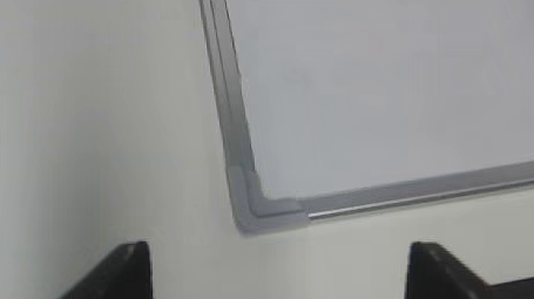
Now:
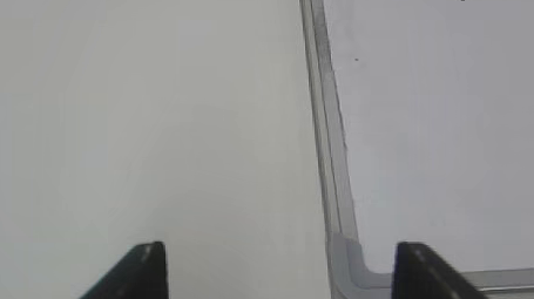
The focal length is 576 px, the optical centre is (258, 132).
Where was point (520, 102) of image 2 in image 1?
[404, 6]
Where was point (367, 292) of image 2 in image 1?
[265, 221]
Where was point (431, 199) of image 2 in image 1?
[320, 121]
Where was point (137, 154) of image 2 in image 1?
[24, 95]
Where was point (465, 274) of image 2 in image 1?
[349, 192]
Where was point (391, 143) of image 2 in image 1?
[283, 63]
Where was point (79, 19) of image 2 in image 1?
out of view
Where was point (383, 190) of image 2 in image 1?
[276, 115]
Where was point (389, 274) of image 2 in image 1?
[283, 200]
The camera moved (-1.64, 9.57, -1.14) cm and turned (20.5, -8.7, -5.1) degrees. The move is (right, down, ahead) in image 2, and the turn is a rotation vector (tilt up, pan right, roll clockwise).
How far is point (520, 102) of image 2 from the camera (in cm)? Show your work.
Same point in image 1: (404, 6)
Lens distortion: small
Corrected for the turn = (404, 6) rotated by (-20.5, 8.7, 5.1) degrees = (502, 232)
Disparity in y = 232 − 102 = 130 px
Pixels from centre = 232 − 132 = 100 px
Depth = (focal length × move down − pixels from centre × move ahead) / disparity = (576 × 9.57 − 100 × (-1.14)) / 130 = (5512.32 − (-114)) / 130 = 5626.32 / 130 = 43.3 cm
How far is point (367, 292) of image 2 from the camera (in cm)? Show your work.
Same point in image 1: (265, 221)
Lens distortion: small
Corrected for the turn = (265, 221) rotated by (-20.5, 8.7, 5.1) degrees = (342, 463)
Disparity in y = 463 − 292 = 171 px
Pixels from centre = 463 − 132 = 331 px
Depth = (focal length × move down − pixels from centre × move ahead) / disparity = (576 × 9.57 − 331 × (-1.14)) / 171 = (5512.32 − (-377.34)) / 171 = 5889.66 / 171 = 34.4 cm
